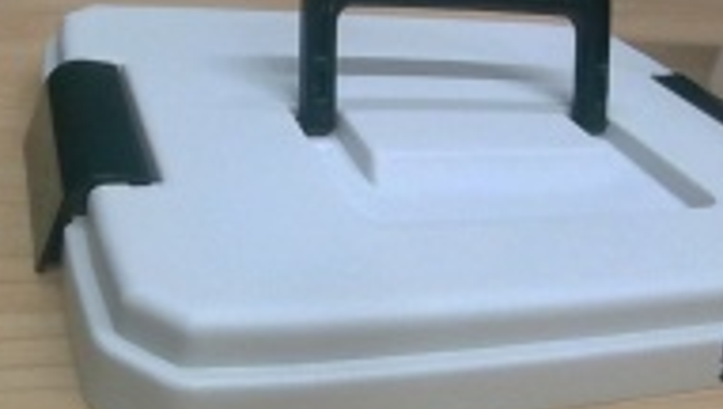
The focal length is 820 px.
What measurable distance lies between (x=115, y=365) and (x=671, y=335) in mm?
128

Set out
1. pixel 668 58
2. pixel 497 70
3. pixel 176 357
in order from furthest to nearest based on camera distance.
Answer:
pixel 668 58
pixel 497 70
pixel 176 357

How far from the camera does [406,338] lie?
0.568 feet

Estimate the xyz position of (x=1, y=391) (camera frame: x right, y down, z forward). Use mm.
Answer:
(-74, 39, 163)

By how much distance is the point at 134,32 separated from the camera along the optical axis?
0.27 metres

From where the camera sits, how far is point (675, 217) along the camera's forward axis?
0.755 feet

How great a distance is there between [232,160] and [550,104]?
0.400 feet

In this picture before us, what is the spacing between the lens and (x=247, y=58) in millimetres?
266

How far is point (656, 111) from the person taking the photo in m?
0.30

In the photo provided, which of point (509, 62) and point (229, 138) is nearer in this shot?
point (229, 138)

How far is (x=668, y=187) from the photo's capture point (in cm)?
25.7

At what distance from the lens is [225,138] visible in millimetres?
218

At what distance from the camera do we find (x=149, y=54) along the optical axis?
25.2 cm

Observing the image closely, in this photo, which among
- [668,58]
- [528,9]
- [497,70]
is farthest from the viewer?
[668,58]

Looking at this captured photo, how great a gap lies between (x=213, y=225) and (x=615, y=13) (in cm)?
40.3

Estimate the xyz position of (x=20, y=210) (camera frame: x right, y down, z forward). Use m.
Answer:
(-0.095, 0.002, 0.219)

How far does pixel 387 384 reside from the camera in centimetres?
17.2

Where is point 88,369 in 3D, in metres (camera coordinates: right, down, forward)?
(-0.056, 0.034, 0.165)

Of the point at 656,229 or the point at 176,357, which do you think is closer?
the point at 176,357

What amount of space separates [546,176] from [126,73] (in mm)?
127

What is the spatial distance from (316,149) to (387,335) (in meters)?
0.07

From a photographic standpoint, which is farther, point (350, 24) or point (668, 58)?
point (668, 58)

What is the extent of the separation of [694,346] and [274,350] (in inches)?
4.10
